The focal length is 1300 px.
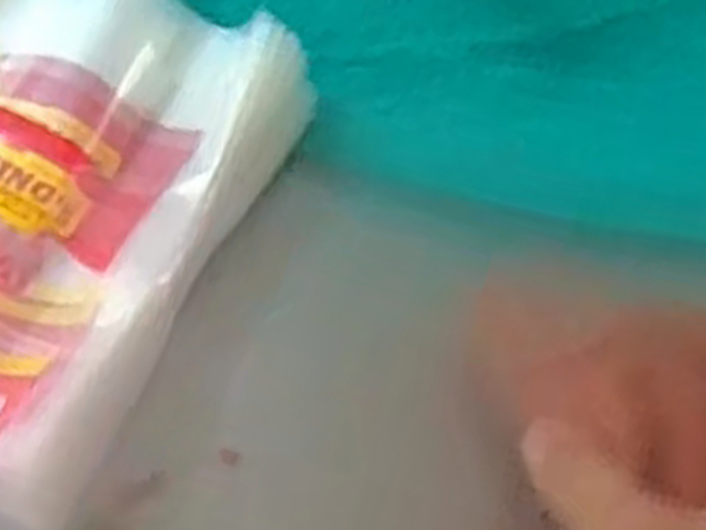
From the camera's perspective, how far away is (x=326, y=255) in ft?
1.504

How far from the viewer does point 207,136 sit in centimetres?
43.3

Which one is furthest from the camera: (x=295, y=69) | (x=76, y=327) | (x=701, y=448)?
(x=295, y=69)

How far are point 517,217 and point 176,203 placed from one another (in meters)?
0.127

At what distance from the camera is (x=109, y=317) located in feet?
1.312

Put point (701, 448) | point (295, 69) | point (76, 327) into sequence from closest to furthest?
point (701, 448), point (76, 327), point (295, 69)

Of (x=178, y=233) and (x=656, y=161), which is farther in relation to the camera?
(x=656, y=161)

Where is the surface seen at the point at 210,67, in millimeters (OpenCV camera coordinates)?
(-50, -69, 450)

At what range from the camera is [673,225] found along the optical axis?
18.21 inches

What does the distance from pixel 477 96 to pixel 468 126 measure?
11 millimetres

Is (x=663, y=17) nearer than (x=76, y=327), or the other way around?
(x=76, y=327)

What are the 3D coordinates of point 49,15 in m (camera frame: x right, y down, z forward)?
(-0.109, -0.089, 0.457)

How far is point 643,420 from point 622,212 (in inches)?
5.04

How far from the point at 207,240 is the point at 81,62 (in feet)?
0.268

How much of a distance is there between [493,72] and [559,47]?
0.025 metres

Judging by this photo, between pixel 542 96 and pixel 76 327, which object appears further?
pixel 542 96

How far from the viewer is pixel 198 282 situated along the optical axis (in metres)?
0.439

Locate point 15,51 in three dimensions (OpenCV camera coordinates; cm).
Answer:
(-11.9, -7.6, 45.0)

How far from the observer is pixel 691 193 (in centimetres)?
46.1

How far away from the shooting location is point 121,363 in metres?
0.399

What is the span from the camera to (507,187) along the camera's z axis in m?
0.470

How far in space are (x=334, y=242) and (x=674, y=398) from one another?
0.486 feet

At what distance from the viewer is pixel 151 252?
1.353ft
